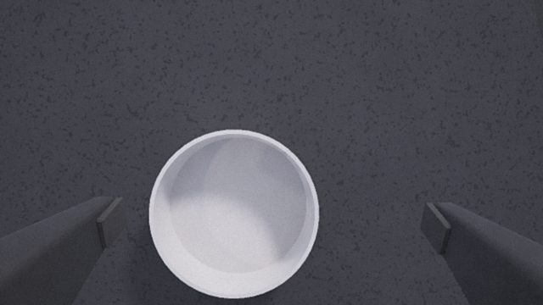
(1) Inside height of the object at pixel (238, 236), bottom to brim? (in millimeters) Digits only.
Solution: 23
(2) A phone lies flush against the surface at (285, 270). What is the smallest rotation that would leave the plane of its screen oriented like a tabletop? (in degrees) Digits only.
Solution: 87
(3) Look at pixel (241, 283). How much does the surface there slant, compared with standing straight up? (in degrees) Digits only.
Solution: 3
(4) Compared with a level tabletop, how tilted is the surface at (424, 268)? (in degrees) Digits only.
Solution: 0
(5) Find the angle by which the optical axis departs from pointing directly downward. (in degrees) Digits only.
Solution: 2
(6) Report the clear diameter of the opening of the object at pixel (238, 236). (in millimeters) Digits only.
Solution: 77
